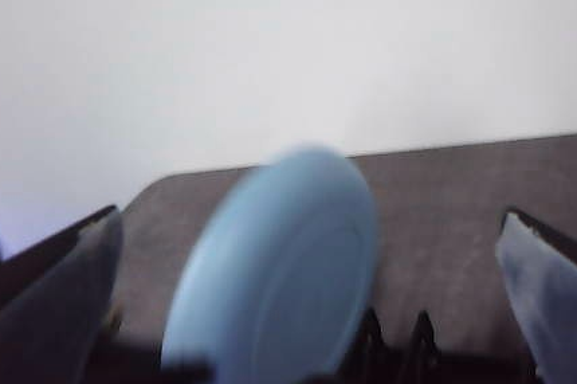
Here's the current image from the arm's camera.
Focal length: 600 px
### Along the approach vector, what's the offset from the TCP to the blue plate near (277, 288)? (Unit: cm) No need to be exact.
12

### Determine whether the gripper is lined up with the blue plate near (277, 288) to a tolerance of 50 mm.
no

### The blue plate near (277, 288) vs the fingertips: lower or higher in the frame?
lower

